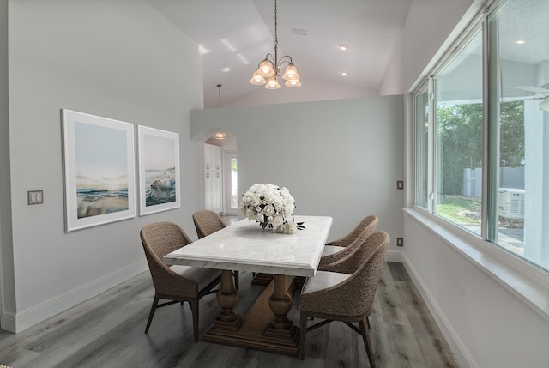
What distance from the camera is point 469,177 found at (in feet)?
6.84

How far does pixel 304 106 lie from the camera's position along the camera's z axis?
4.46 metres

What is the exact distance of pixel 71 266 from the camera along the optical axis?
284 centimetres

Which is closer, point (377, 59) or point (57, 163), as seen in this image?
point (57, 163)

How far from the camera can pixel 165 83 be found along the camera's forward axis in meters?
4.23

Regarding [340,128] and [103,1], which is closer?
[103,1]

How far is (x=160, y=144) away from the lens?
407 cm

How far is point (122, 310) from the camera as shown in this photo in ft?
8.89

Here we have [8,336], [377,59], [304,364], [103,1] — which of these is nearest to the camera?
[304,364]

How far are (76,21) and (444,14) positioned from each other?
3313 millimetres

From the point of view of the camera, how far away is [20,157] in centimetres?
238

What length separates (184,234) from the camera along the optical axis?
274 centimetres

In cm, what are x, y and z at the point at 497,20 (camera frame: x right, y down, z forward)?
(124, -91, 162)

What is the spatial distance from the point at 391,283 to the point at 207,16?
4.43 metres

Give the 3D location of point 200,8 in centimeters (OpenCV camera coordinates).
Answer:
(-105, -248, 412)

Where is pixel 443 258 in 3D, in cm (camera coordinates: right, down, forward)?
(133, 59, 230)

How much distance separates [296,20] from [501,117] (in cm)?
353

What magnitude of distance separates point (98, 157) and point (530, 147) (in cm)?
348

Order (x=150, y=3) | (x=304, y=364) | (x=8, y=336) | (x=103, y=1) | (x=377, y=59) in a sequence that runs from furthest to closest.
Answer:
(x=377, y=59) > (x=150, y=3) > (x=103, y=1) > (x=8, y=336) > (x=304, y=364)

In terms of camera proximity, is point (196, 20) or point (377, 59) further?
point (377, 59)

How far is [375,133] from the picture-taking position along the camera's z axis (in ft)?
13.8

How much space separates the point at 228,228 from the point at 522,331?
213cm

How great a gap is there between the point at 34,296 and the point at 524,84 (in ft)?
12.2
